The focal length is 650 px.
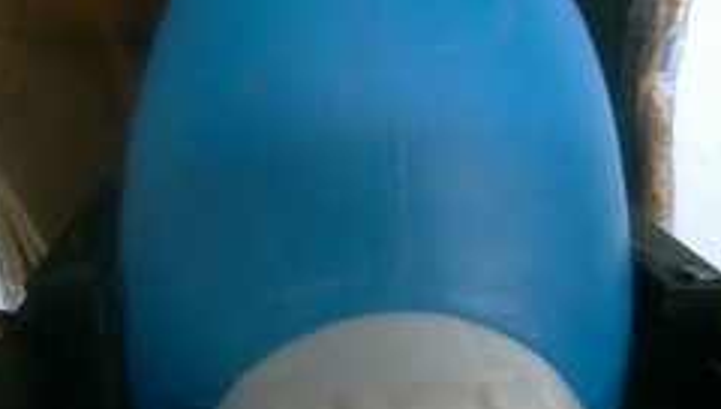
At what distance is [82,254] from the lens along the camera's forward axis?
2.90 inches

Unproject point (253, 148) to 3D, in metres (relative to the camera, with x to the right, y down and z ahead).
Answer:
(-0.012, -0.006, 0.069)

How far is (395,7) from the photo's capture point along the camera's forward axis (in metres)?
0.071

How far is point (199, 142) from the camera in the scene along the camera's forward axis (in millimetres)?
70

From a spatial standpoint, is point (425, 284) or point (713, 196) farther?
point (713, 196)

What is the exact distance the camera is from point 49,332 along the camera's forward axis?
70mm

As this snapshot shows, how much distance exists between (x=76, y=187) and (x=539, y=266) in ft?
0.278

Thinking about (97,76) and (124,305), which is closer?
(124,305)

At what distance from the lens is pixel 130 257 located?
74 mm

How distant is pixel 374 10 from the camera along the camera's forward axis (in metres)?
0.071

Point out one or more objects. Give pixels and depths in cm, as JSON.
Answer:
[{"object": "blue bottle", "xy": [377, 121], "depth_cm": 6.9}]

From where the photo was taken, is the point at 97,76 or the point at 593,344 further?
the point at 97,76

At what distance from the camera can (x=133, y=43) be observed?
0.164 m

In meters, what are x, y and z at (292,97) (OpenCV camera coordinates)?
(-0.007, -0.011, 0.069)

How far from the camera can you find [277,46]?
7.0cm

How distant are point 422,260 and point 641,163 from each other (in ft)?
0.102

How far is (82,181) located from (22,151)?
0.021 meters
